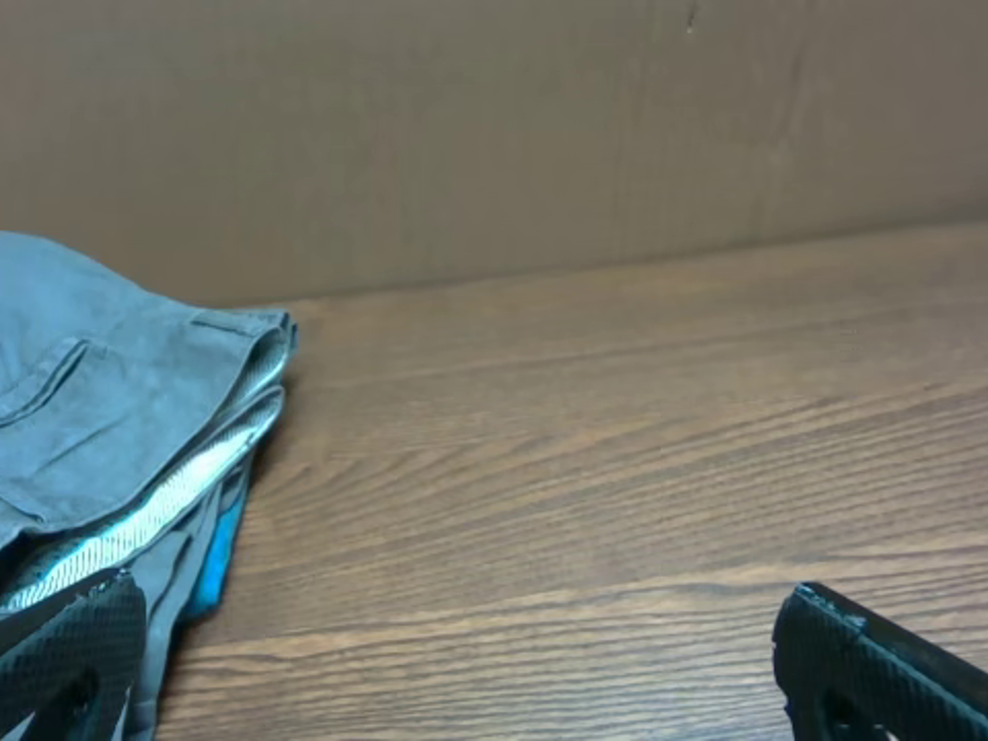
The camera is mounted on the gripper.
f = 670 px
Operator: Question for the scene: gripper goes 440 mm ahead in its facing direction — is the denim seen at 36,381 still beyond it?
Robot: no
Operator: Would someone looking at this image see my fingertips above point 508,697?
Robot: Yes.
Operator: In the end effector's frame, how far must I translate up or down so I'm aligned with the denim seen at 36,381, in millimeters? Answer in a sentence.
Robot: The TCP, moving up or down in gripper coordinates to center on the denim seen at 36,381, needs to go 91 mm down.
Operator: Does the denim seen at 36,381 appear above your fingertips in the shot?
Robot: Yes.
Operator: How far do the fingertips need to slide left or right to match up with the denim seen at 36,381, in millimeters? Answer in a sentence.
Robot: Measured sideways from the fingers, the position of the denim seen at 36,381 is 233 mm to the left.
